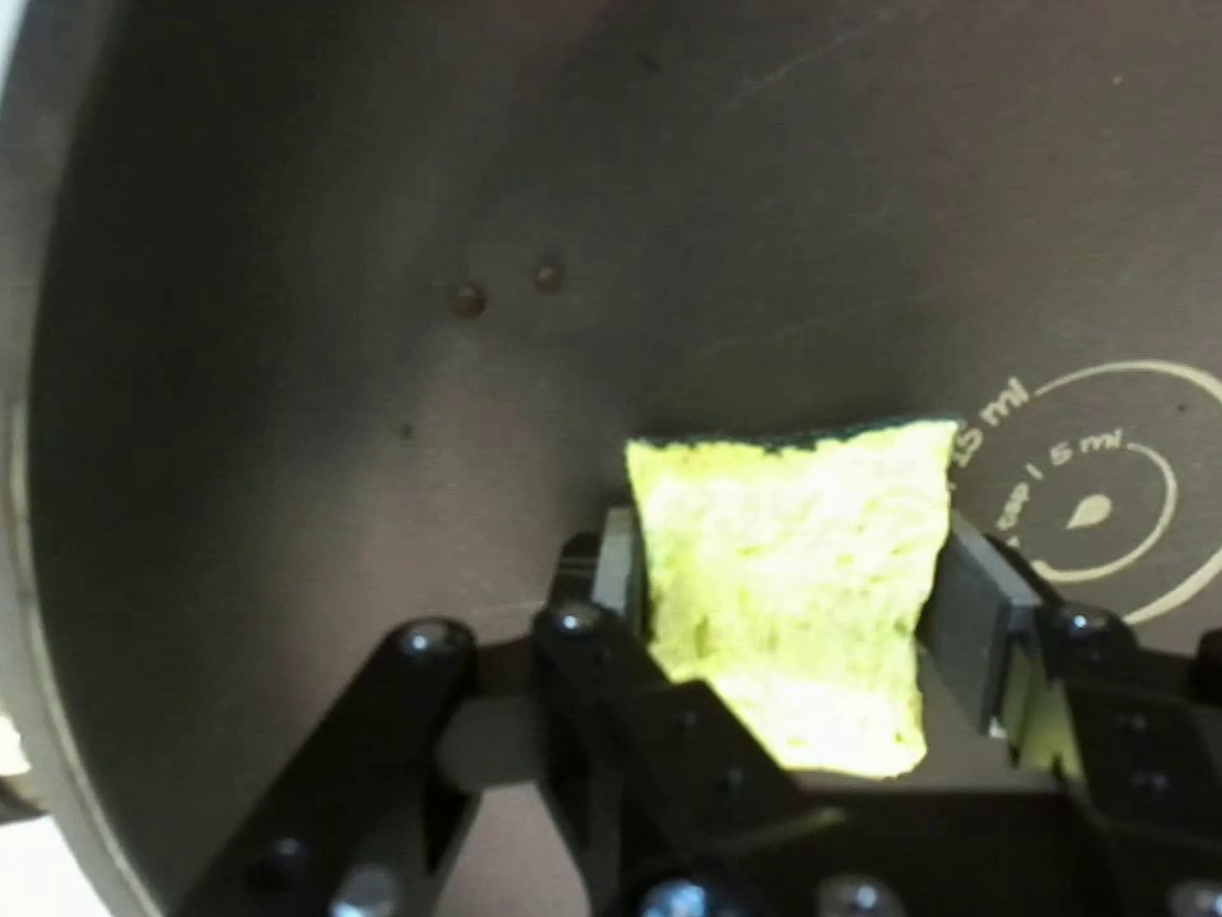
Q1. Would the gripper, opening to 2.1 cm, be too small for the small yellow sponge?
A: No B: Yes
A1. B

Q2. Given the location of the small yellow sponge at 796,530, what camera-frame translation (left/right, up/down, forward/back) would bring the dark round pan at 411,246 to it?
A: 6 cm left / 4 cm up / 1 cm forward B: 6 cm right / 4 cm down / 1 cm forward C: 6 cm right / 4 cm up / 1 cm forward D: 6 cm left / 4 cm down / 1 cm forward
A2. B

